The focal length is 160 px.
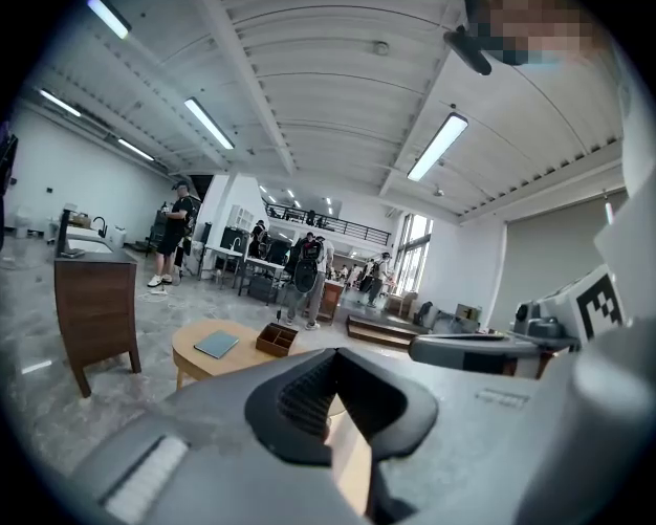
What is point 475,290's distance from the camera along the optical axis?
2.108m

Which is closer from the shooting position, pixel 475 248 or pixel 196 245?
pixel 475 248

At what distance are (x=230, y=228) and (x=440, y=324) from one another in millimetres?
4604

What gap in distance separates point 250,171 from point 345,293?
154.53 inches

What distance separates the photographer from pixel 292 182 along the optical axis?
3099 millimetres

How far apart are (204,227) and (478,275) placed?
5.938 m

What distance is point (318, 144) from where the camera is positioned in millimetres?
2196

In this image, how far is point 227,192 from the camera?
3190mm

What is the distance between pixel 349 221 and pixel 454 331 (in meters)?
3.781

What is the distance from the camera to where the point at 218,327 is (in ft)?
2.714

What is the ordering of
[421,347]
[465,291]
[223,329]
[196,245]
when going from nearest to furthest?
[421,347]
[223,329]
[465,291]
[196,245]

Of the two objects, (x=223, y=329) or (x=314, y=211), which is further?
(x=314, y=211)

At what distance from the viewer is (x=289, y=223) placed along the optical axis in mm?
4774

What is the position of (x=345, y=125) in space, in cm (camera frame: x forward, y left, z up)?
(170.2, -21.1, 179.6)

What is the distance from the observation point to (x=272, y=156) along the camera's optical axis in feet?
8.978

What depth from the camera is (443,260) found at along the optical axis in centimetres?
318.0

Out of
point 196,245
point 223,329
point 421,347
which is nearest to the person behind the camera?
point 421,347

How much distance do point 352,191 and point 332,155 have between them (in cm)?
79.4

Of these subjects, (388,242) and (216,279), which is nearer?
(216,279)

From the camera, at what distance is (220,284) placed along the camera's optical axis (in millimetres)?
3004

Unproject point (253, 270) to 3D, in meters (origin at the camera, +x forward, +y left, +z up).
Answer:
(3.263, 1.629, -0.174)

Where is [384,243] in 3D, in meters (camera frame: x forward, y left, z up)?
(4.555, -1.673, 0.573)

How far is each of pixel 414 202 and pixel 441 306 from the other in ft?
7.329
